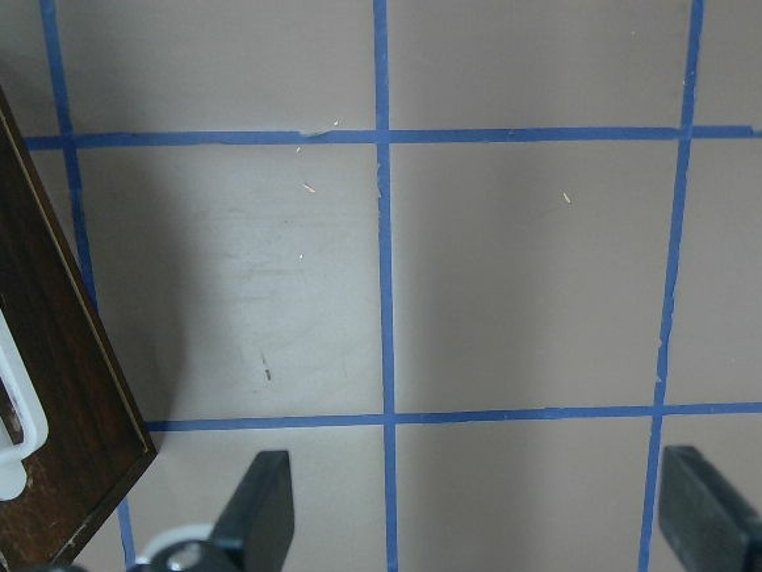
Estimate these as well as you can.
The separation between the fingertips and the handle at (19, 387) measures 30 cm.
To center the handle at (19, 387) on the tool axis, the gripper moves 24 cm to the left and 4 cm down.
